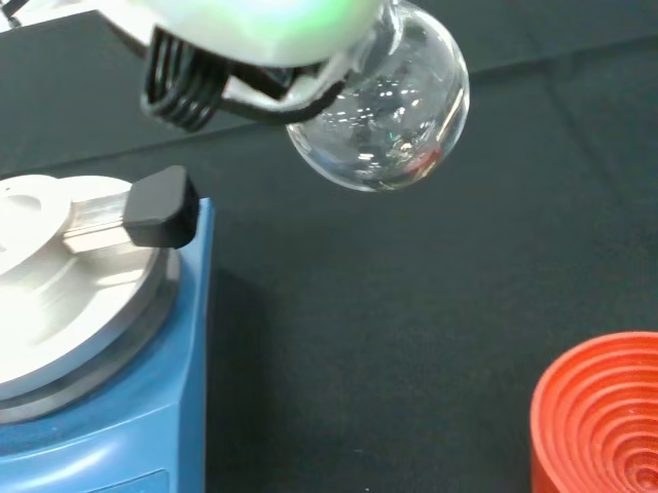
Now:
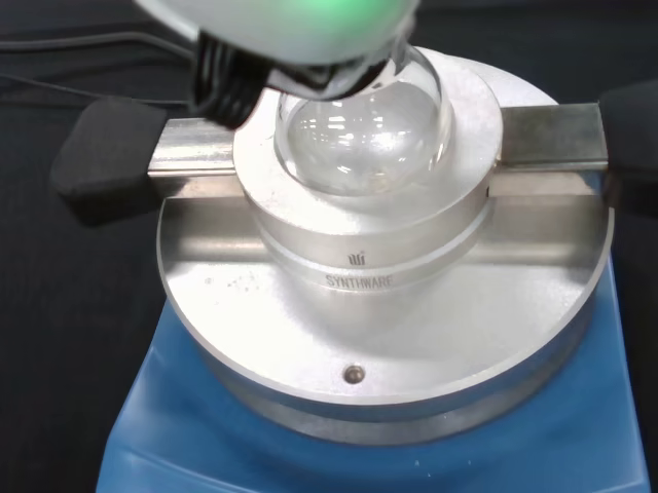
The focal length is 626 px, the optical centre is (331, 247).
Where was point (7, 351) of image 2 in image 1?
out of view
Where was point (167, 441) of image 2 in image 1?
out of view
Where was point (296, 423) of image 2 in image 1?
out of view
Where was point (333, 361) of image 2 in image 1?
out of view
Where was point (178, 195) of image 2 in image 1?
out of view
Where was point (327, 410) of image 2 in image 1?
out of view
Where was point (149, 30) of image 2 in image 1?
out of view
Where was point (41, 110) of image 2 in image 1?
out of view
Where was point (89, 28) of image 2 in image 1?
out of view
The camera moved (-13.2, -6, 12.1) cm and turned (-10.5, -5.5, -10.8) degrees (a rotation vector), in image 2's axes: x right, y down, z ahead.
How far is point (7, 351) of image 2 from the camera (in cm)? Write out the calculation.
Match in image 1: out of view, so can't triangulate
Depth by eye ≈ 29.7 cm
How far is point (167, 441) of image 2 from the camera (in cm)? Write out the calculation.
Match in image 1: out of view, so can't triangulate
Depth by eye ≈ 19.9 cm
